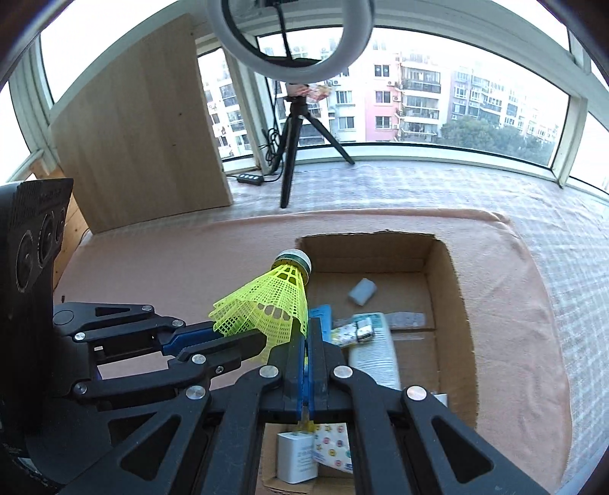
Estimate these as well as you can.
Q1. Of the two, the surface at (423, 233) and the surface at (287, 159), which is closest to the camera?
A1. The surface at (423, 233)

Q2. What's the distance to the surface at (150, 308) from the camera position?
A2. 12.0 centimetres

Q3. What's the range from the camera to the surface at (185, 165)?
A3. 38.0 centimetres

Q4. What's the z-distance of the surface at (346, 67) from the camera?
A4. 21.0 centimetres

